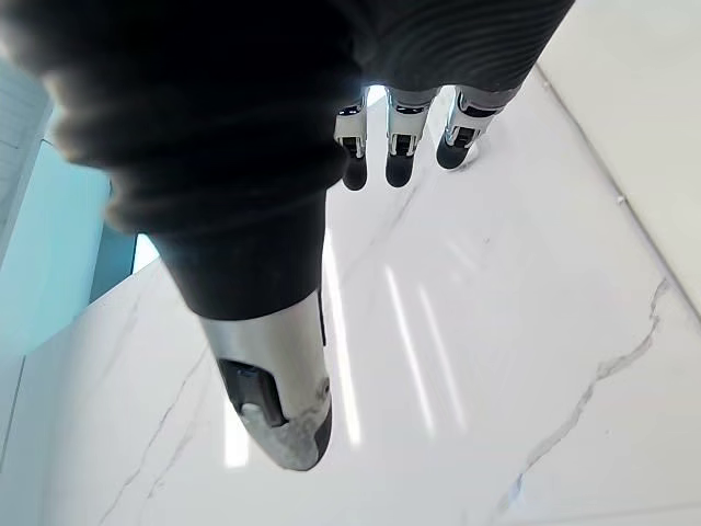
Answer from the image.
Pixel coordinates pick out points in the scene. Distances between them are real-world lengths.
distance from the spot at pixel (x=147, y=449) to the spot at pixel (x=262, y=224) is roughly 90.6cm
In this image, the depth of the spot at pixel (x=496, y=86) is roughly 7.1cm.
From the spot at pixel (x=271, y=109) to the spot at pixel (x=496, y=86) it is 5.4cm.
